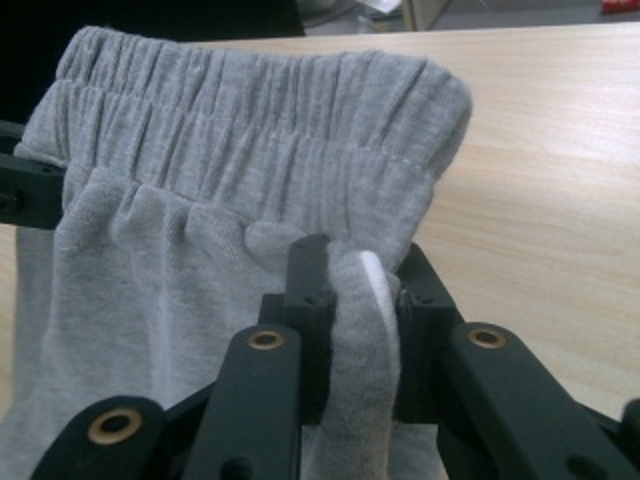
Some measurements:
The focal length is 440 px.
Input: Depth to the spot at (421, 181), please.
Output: Looks like 9.4 centimeters.
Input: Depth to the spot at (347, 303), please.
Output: Looks like 8.3 centimeters.
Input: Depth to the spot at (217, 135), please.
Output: Looks like 13.0 centimeters.
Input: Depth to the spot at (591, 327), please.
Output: Looks like 16.3 centimeters.
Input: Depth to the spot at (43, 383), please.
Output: Looks like 16.2 centimeters.
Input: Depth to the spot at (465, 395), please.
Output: Looks like 6.6 centimeters.
